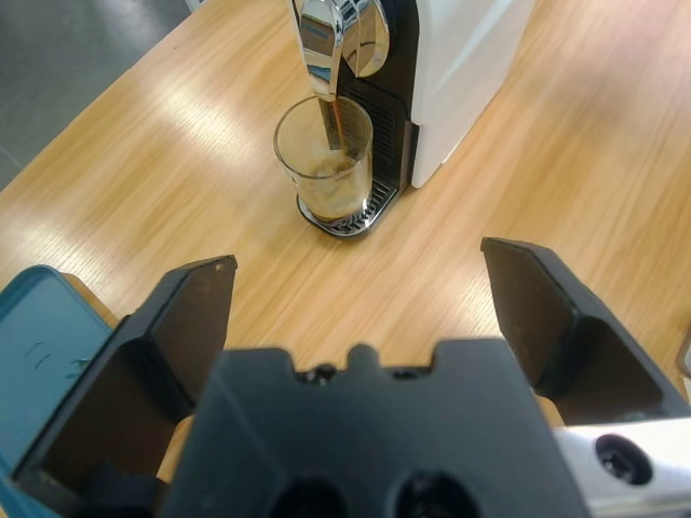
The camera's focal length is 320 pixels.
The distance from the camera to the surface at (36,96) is 59 inches.
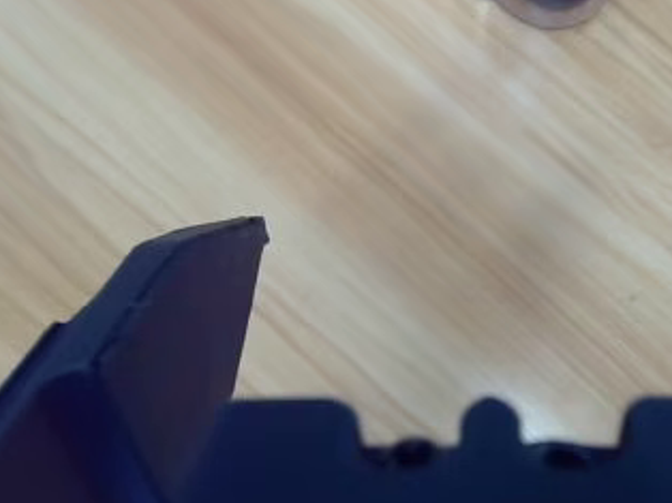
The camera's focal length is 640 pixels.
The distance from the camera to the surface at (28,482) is 3 inches.
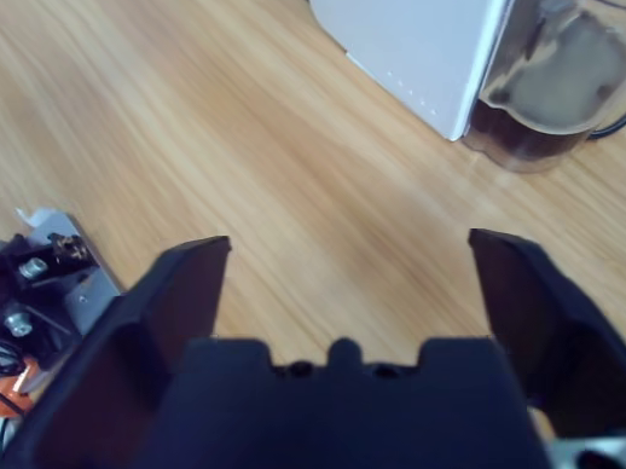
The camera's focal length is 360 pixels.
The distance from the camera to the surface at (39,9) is 16 inches.
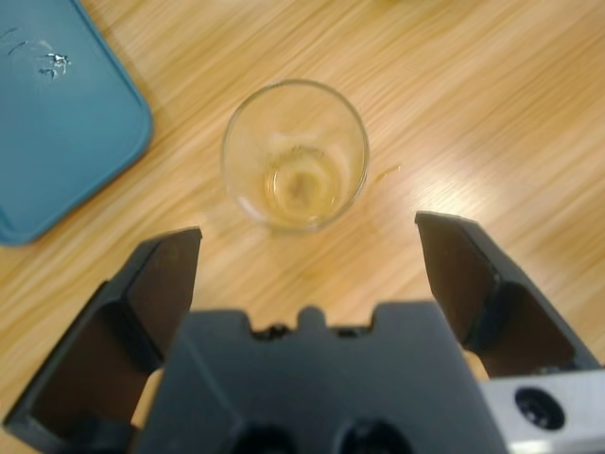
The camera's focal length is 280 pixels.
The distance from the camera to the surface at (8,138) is 9 inches.
